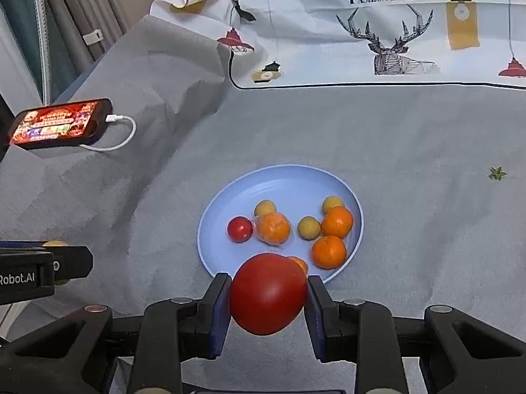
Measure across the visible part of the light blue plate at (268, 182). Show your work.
Real span ≈ 20.1 cm
Opposite edges: (201, 217), (363, 226)
Apparent span = sqrt((363 - 201)^2 + (226 - 217)^2) = 162 px
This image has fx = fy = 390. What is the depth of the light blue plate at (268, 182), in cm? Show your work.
Distance = focal length * real span / apparent span = 390 * 20.1 / 162 = 48.4 cm
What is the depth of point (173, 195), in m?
0.547
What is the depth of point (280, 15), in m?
0.724
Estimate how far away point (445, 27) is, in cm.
65.0
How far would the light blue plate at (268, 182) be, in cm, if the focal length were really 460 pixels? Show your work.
Distance = focal length * real span / apparent span = 460 * 20.1 / 162 = 57.1 cm
